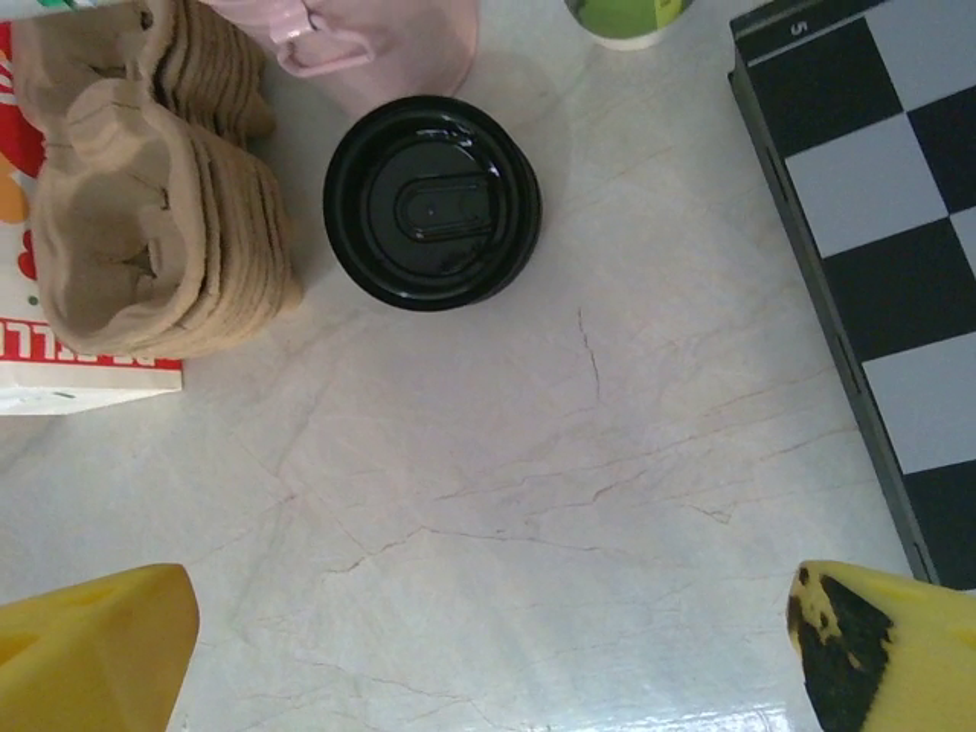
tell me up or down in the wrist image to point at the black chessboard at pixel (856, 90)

I'd say up.

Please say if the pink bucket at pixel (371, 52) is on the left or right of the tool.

The answer is left.

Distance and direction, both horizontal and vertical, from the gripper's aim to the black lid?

25 millimeters left and 20 millimeters up to line up with the black lid.

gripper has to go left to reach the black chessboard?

No.

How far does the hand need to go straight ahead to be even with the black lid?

That'd be 214 millimeters.

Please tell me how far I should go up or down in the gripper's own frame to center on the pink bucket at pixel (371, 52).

The up/down offset of the pink bucket at pixel (371, 52) from the tool axis, in gripper coordinates, is 81 millimeters up.

